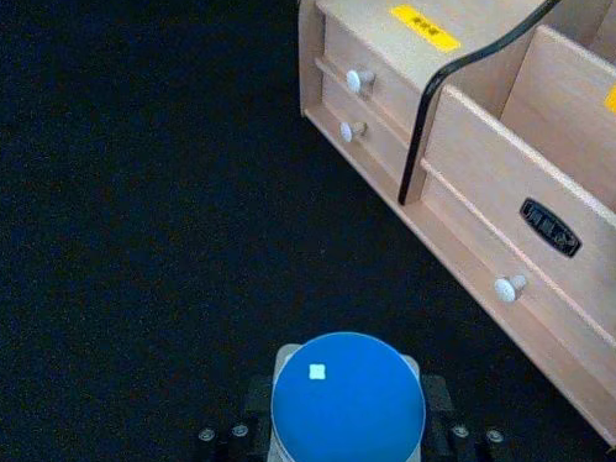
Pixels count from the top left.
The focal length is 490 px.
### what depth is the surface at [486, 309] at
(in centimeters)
25.1 cm

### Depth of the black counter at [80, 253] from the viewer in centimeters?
27.4 cm

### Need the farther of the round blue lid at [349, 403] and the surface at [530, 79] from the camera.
the surface at [530, 79]

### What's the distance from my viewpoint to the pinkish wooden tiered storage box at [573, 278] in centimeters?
20.2 cm

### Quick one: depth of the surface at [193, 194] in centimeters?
30.2 cm

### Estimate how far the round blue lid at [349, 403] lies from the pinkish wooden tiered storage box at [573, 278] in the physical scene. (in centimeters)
11.7 cm

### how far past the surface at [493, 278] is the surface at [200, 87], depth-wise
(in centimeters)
11.1 cm

